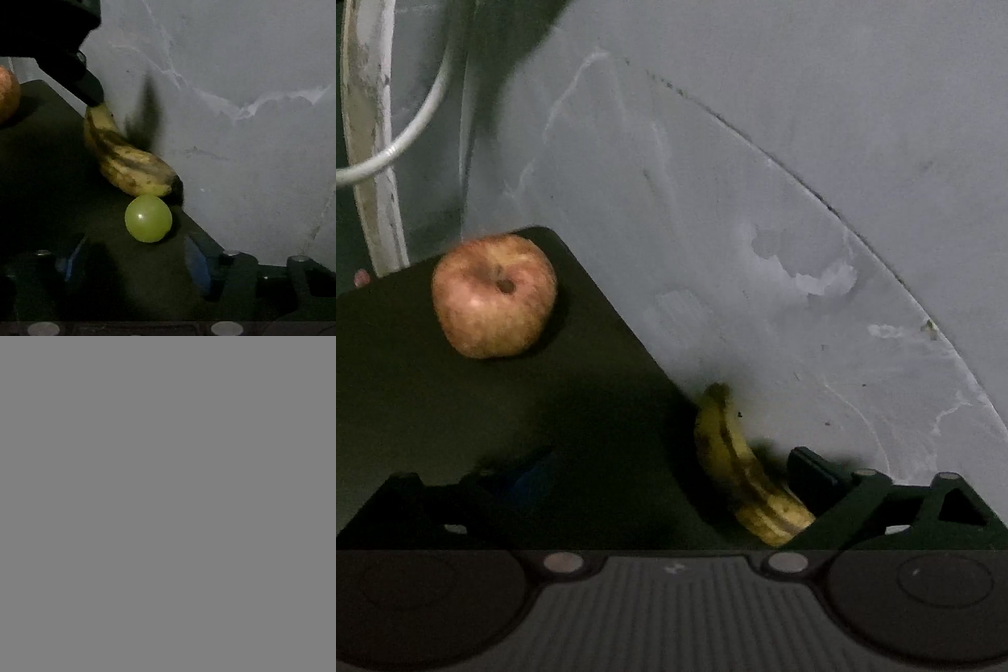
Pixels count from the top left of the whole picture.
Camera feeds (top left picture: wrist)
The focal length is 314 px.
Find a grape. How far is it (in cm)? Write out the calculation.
Location: (147, 218)
Edge pixels: (130, 202), (166, 236)
Apparent size = sqrt((166 - 130)^2 + (236 - 202)^2) = 50 px
Physical size: about 2.8 cm
Distance from the camera = focal length * physical size / apparent size = 314 * 2.8 / 50 = 17.6 cm
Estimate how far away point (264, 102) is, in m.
0.111
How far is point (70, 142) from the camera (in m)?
0.264
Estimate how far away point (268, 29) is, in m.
0.094
